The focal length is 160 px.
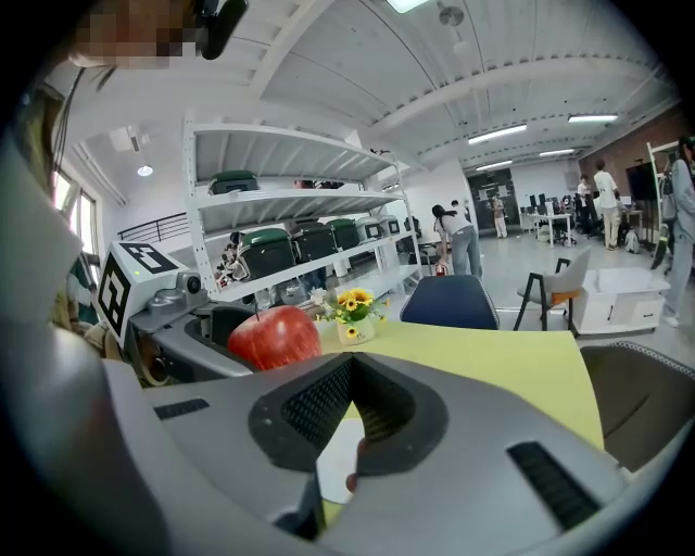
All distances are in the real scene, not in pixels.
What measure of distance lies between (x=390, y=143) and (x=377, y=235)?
2.722 metres

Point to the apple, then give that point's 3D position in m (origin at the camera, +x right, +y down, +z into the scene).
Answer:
[274,337], at (-0.057, 0.047, 0.110)

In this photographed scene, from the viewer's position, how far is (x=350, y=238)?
1.318m

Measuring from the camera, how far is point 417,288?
31.56 inches

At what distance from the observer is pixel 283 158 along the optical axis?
109.4 centimetres

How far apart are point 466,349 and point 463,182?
5904 mm

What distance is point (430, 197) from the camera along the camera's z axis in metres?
4.917

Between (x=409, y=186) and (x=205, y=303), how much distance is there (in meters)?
6.306

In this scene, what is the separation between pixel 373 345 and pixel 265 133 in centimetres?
124.0

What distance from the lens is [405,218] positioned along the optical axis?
16.960 ft

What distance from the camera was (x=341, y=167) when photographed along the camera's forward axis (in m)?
1.573

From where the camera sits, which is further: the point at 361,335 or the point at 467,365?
the point at 361,335

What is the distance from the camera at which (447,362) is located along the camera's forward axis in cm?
33.6

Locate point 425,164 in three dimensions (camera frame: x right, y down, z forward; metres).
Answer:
(2.222, -3.313, 4.207)

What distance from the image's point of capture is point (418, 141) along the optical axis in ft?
9.877

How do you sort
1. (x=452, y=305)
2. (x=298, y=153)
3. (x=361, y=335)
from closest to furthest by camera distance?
(x=361, y=335)
(x=452, y=305)
(x=298, y=153)

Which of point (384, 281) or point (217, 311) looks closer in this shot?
point (217, 311)

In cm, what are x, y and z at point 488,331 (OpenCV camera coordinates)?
(38.4, 16.4, 37.1)

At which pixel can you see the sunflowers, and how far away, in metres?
[353, 307], 0.466 metres
